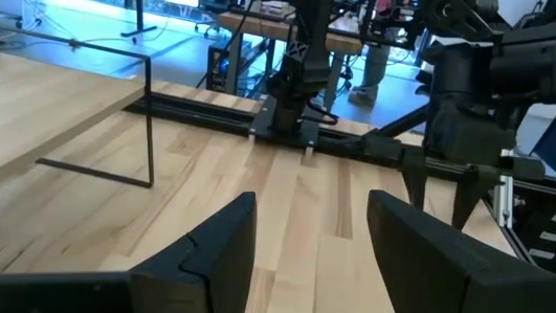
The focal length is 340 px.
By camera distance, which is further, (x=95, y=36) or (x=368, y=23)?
(x=95, y=36)

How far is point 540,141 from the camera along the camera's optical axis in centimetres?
306.8

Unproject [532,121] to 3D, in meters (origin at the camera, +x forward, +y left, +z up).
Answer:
(3.594, -2.748, 0.373)

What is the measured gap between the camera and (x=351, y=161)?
0.63 m

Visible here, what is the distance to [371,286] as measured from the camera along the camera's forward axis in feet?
1.26

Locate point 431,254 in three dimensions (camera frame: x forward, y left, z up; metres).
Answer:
(0.069, -0.031, -0.020)

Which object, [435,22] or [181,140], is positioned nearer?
[435,22]

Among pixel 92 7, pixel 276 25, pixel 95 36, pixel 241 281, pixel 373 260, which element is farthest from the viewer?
pixel 92 7

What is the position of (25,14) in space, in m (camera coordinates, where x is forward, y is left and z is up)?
(3.607, 2.728, 1.539)

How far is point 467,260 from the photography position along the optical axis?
0.203 feet

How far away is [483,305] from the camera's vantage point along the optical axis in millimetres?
54

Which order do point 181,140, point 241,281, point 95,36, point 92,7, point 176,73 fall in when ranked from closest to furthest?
1. point 241,281
2. point 181,140
3. point 176,73
4. point 95,36
5. point 92,7

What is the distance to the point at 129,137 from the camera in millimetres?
574

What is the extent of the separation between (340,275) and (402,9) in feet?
5.82

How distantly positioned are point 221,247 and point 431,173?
2.082ft

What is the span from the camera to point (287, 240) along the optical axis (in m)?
0.42

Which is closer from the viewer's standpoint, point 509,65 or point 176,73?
point 509,65

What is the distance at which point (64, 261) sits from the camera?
1.139ft

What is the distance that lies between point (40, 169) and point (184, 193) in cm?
20.2

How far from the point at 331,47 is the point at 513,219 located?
4.402 ft

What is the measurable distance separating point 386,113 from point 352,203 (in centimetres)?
268.0

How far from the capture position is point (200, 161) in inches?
21.50

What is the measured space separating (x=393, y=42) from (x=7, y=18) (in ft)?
12.39
